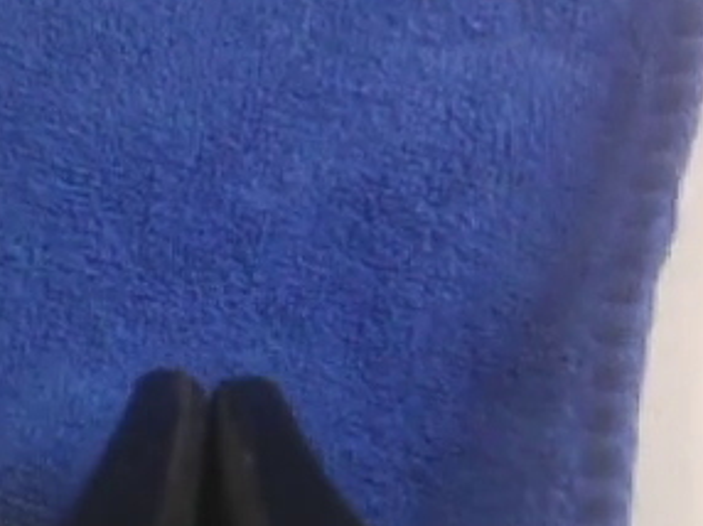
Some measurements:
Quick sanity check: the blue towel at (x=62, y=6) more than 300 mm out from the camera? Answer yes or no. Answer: No
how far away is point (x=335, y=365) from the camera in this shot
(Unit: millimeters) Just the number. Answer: 151
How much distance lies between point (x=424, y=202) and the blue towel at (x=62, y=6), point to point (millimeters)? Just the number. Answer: 52
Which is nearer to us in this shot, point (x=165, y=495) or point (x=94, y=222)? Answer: point (x=165, y=495)
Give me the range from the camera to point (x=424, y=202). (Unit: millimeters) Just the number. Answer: 151
